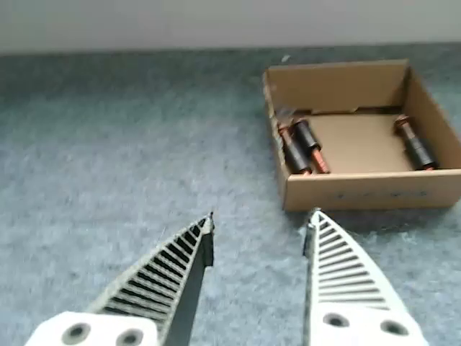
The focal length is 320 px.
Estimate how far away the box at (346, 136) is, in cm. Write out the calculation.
Real span ~ 15.8 cm
Endpoints: (273, 140), (455, 131)
Span in pixels = sqrt((455 - 273)**2 + (140 - 131)**2) = 182 px
Distance from the camera = focal length * real span / span in pixels = 320 * 15.8 / 182 = 27.8 cm
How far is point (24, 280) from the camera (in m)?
0.259
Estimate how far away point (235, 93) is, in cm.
40.3
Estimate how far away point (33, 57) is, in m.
0.474
